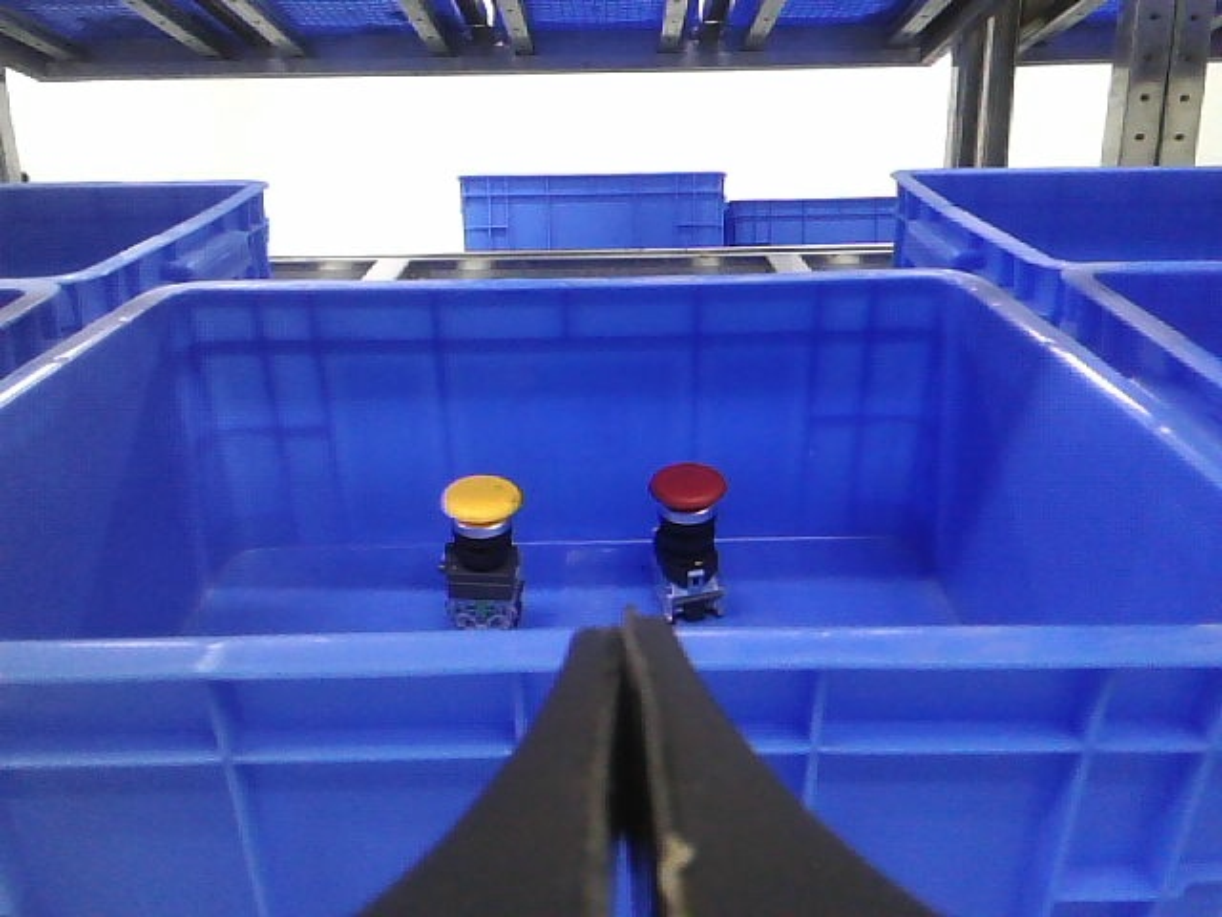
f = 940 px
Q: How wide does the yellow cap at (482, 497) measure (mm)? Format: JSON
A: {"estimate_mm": 38}
